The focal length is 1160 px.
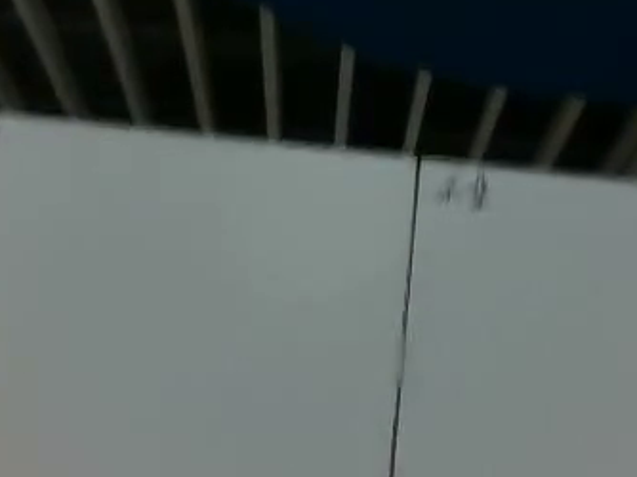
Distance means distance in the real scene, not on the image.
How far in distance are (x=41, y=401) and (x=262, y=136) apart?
7.685 ft

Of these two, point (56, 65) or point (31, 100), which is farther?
point (31, 100)

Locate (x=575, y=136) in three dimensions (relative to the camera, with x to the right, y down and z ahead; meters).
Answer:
(0.670, -0.266, 3.086)

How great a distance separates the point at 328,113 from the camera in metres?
3.03

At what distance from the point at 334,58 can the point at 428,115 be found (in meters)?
0.37

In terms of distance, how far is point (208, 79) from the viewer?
9.310ft

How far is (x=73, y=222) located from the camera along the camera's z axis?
930mm

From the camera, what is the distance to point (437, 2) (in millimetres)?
2311

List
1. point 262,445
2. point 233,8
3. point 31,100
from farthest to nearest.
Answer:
1. point 31,100
2. point 233,8
3. point 262,445

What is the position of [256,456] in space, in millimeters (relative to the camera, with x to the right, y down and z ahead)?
(-47, 165, 867)

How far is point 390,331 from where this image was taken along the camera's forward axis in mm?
905

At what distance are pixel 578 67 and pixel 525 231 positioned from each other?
1637 millimetres

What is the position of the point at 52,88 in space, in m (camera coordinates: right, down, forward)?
(-0.696, -0.392, 3.043)

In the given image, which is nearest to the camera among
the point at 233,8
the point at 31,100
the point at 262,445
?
the point at 262,445

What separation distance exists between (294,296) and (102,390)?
0.544ft

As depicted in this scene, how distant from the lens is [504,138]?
311.6 centimetres

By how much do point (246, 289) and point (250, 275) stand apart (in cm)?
1.2

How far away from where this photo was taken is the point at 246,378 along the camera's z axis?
2.911ft

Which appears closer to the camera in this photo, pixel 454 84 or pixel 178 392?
pixel 178 392

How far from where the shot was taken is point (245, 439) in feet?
2.86

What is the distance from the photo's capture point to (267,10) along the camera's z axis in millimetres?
2429

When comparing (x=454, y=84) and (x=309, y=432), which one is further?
(x=454, y=84)

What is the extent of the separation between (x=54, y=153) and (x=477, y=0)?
1486mm
